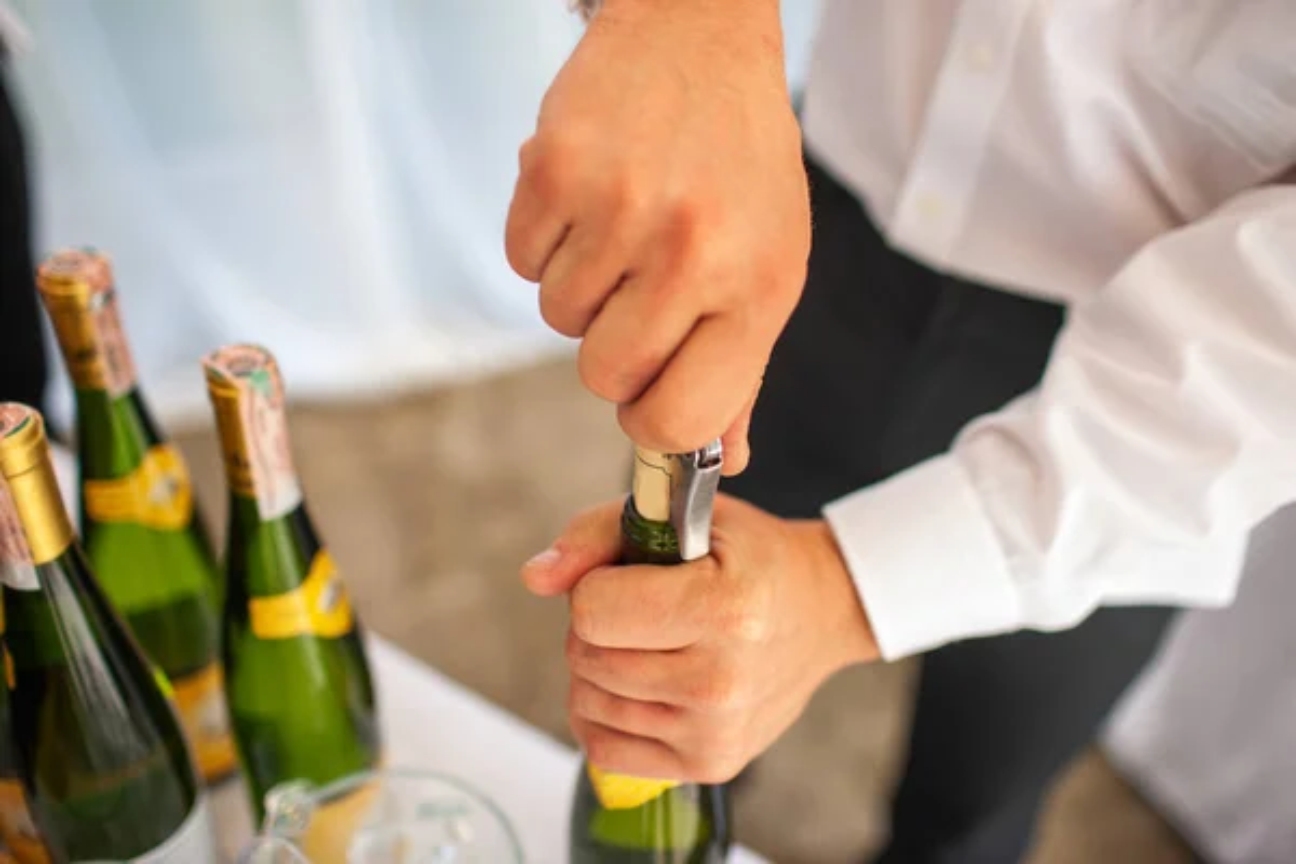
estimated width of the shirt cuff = 8.2 cm
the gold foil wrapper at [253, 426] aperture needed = 2.8 cm
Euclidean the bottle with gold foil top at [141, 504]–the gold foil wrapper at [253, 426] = 16.0 cm
